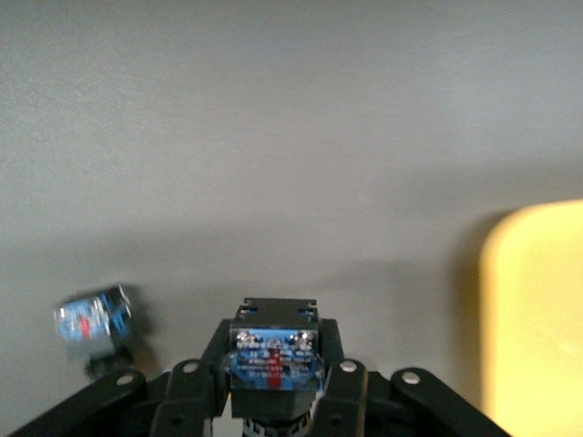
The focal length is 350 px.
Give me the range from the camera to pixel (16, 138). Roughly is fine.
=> I'd estimate 23 centimeters.
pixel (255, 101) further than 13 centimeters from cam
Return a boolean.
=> True
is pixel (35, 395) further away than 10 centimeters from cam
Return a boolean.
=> True
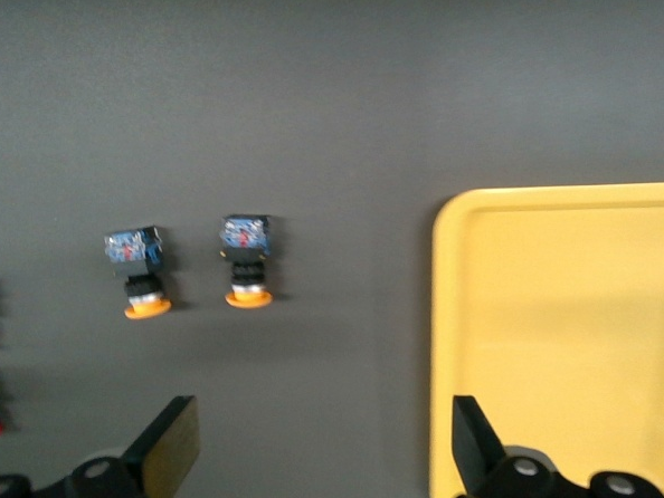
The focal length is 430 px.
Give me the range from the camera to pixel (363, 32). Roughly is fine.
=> I'd estimate 35 centimeters.
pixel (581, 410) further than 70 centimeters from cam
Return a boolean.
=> False
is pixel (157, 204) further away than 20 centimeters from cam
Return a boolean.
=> True
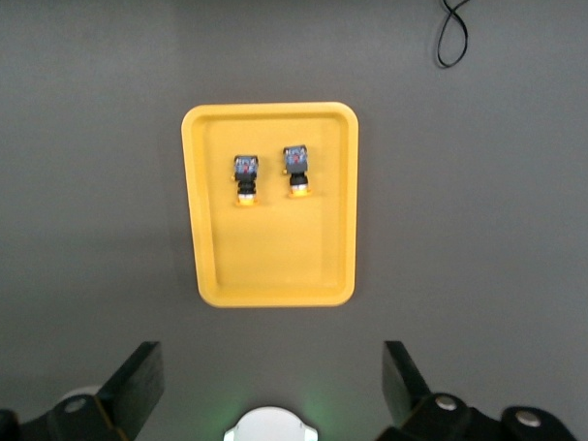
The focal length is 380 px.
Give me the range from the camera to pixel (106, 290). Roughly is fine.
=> I'd estimate 68 centimeters.
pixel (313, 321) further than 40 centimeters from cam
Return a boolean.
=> True
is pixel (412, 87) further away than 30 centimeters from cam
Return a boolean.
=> True
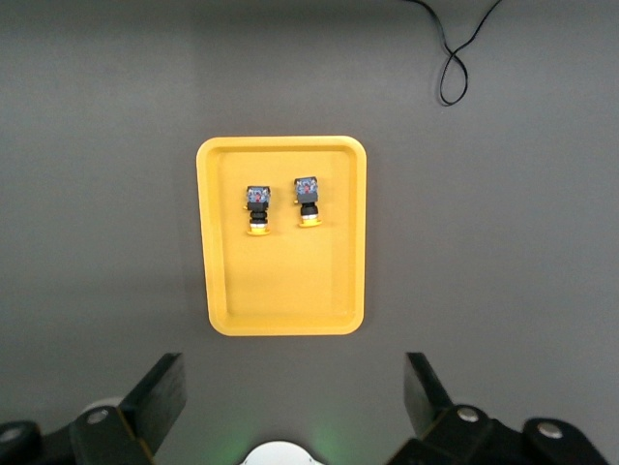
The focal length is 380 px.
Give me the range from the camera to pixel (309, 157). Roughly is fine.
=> I'd estimate 61 centimeters.
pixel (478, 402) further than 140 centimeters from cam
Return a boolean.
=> False
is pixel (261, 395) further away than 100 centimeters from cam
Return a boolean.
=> False
